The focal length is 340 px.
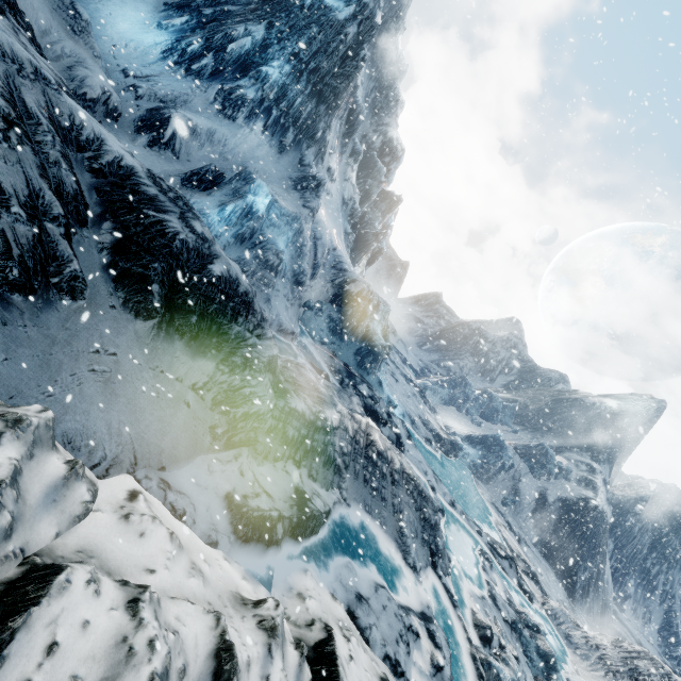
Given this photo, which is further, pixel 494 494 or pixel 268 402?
pixel 494 494

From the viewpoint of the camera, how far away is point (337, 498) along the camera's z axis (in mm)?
11758

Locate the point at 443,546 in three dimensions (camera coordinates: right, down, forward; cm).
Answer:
(472, 947, 1566)

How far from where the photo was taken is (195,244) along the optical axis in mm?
9578

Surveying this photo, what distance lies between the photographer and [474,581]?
60.4 feet

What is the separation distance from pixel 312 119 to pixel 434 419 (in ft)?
119

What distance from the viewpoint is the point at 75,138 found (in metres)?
8.23

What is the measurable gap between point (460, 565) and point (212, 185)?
23669 mm

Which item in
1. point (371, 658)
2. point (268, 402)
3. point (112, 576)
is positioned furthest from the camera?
point (268, 402)

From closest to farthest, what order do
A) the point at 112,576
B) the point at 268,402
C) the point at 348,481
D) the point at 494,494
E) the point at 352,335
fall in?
the point at 112,576 < the point at 268,402 < the point at 348,481 < the point at 352,335 < the point at 494,494

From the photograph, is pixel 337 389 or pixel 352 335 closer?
pixel 337 389

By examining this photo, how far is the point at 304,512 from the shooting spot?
29.7 ft

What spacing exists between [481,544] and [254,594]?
2327 centimetres

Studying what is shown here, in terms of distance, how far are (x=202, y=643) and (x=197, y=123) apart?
22.7 metres

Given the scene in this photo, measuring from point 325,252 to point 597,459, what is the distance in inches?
2376

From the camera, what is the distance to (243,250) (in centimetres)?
1764

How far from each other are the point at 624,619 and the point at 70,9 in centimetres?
10025

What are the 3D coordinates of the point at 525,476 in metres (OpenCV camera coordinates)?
(26.31, 19.34, 48.53)

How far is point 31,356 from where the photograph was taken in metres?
5.67

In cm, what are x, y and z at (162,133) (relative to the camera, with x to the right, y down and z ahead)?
(-896, -1041, 1712)

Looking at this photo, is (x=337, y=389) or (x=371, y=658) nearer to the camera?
(x=371, y=658)

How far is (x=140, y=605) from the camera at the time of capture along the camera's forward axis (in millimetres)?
3945

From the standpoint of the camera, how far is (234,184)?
17688 millimetres
